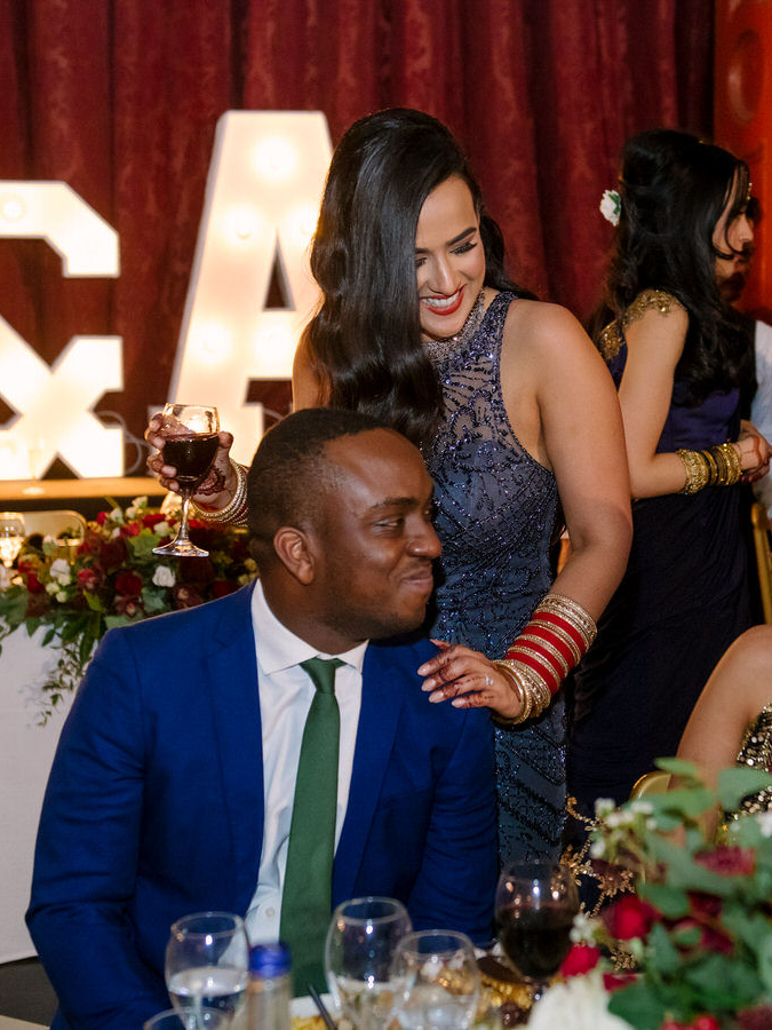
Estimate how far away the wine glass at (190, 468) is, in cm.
207.6
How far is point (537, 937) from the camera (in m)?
1.277
